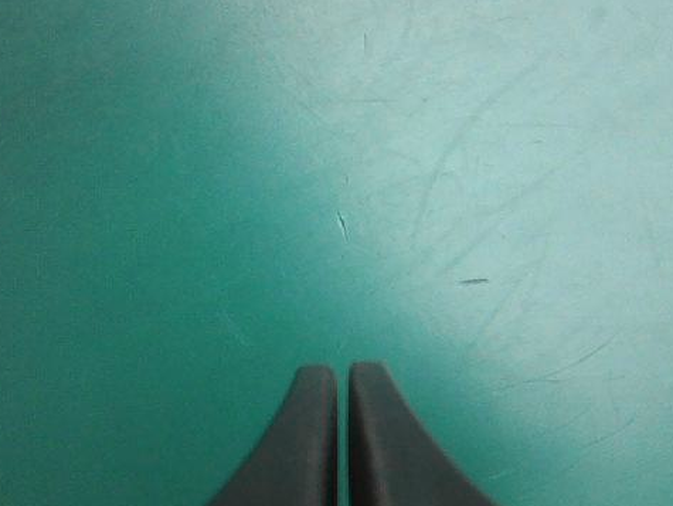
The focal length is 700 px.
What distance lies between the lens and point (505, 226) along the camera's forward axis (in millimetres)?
246

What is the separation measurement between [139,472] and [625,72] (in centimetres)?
22.3

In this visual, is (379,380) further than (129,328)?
No

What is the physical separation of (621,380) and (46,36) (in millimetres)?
254

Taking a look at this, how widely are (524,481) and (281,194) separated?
0.425ft

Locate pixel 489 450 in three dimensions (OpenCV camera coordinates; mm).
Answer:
(51, 66, 236)

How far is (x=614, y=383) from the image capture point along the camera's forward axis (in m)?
0.23

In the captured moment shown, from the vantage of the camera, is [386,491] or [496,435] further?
[496,435]

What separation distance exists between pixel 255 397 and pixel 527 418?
0.306 feet

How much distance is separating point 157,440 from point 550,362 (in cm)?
14.0

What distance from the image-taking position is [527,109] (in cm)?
25.1

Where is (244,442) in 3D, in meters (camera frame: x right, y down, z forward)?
(-0.032, 0.067, 0.249)

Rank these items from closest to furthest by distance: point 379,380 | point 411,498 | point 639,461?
point 411,498 < point 379,380 < point 639,461

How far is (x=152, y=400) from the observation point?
25.6 centimetres

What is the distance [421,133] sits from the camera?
0.838 ft

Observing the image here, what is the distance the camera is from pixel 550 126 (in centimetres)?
24.8

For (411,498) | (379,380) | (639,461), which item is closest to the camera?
(411,498)

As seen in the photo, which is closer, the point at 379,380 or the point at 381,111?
the point at 379,380

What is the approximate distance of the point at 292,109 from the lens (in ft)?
0.87

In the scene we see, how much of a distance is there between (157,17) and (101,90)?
37 mm

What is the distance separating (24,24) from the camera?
0.29m

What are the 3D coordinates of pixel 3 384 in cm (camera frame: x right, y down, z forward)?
(-12.4, 4.9, 26.5)

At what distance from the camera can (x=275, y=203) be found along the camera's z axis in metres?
0.26
